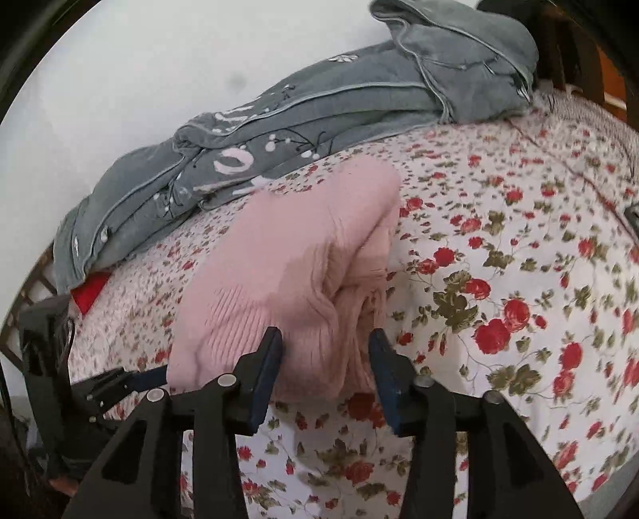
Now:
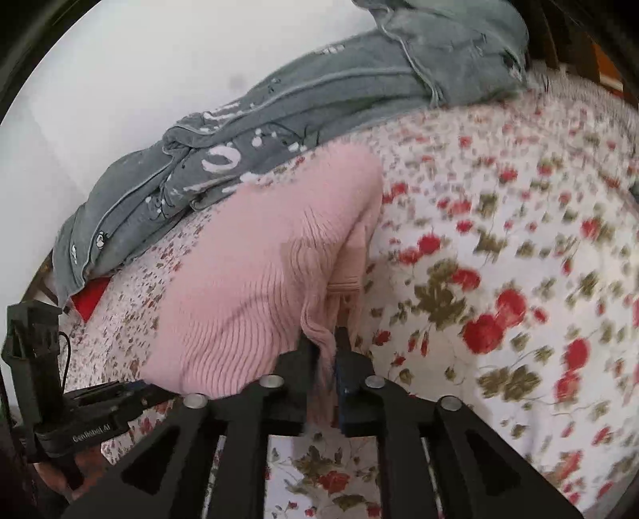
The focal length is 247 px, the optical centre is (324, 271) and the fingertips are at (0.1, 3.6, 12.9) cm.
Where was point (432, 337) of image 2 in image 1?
[449, 339]
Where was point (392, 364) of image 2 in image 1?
[414, 362]
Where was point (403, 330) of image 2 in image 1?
[424, 332]
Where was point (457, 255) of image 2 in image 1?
[469, 267]
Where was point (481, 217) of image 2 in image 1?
[490, 234]
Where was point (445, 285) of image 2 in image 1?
[460, 293]
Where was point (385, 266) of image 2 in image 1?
[405, 274]
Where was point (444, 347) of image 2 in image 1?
[459, 347]
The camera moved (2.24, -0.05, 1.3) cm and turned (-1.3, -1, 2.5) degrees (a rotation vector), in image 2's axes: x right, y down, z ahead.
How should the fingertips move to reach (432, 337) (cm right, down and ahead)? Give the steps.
In image 1: (449, 339)
Lens distortion: too large to triangulate
Estimated depth ~ 11.9 cm
Right of the camera ~ 5.7 cm
Down from the camera ~ 3.5 cm
From the fingertips = (right, down, depth) - fingertips = (5.7, 3.5, 11.9) - (0.1, 3.6, 12.9) = (5.6, -0.1, -1.0) cm
Would closing now pinch that exact spot? no
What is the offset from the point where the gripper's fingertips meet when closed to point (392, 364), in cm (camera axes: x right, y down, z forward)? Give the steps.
In image 1: (414, 362)
Lens distortion: too large to triangulate
Estimated depth ~ 12.2 cm
Right of the camera ~ 3.6 cm
Down from the camera ~ 4.9 cm
From the fingertips = (right, down, depth) - fingertips = (3.6, 4.9, 12.2) - (0.1, 3.6, 12.9) = (3.5, 1.3, -0.7) cm
Would closing now pinch that exact spot? maybe
